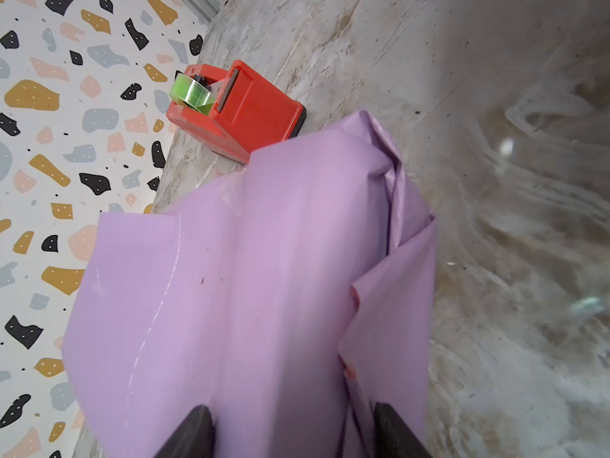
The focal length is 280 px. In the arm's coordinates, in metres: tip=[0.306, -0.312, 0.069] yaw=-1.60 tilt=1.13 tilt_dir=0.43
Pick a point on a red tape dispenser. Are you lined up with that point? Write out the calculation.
Red tape dispenser: pixel (229, 108)
Where the gripper would land if lowered vertically: (293, 427)
Offset right in the picture: about -0.054 m
Offset up in the picture: about 0.196 m
Picture right, in the arm's axes = (cos(yaw), sin(yaw)) = (cos(-1.60), sin(-1.60)) = (-0.029, -1.000)
Picture up, in the arm's axes = (-sin(yaw), cos(yaw)) = (1.000, -0.029)
Move = offset right * picture right + offset up * picture up = -0.054 * (-0.029, -1.000) + 0.196 * (1.000, -0.029) = (0.198, 0.048) m
New position = tip + move = (0.306, -0.312) + (0.198, 0.048) = (0.504, -0.264) m
Length of the move = sqrt(0.198^2 + 0.048^2) = 0.204 m
Lined up (within 0.02 m)? 0.204 >= 0.02, so no
